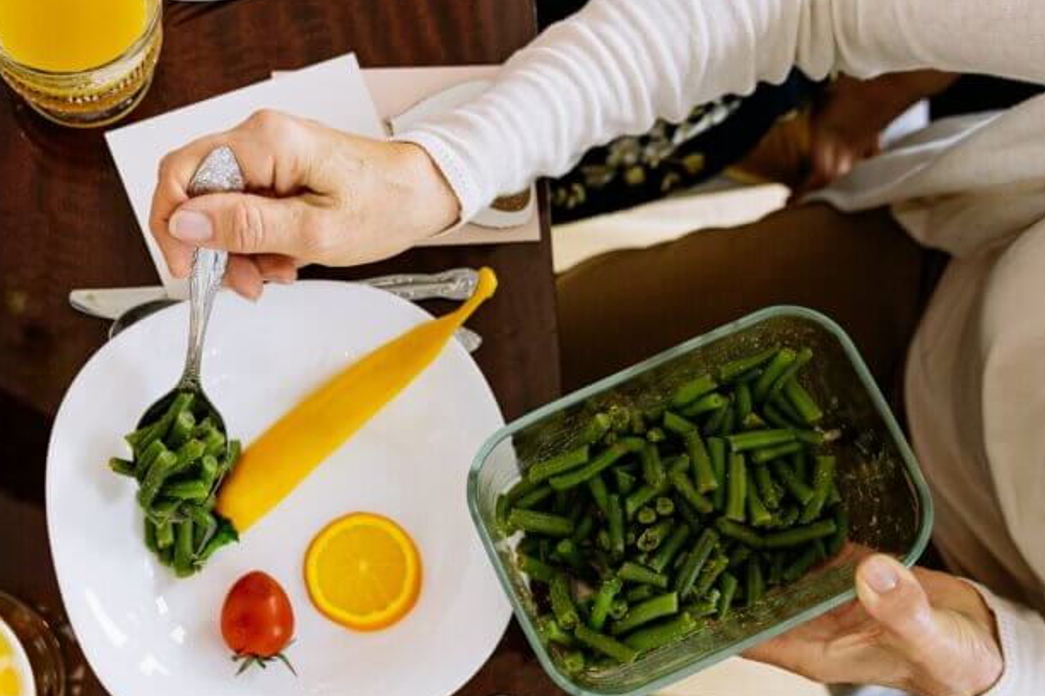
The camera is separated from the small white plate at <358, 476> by 78.5 centimeters.
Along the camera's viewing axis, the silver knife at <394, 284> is 78.4 centimeters out.
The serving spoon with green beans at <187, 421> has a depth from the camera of 74.1 centimeters.
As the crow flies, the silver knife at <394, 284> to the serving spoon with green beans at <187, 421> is 12.6 centimeters.
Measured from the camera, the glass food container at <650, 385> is 76.8 centimeters away.
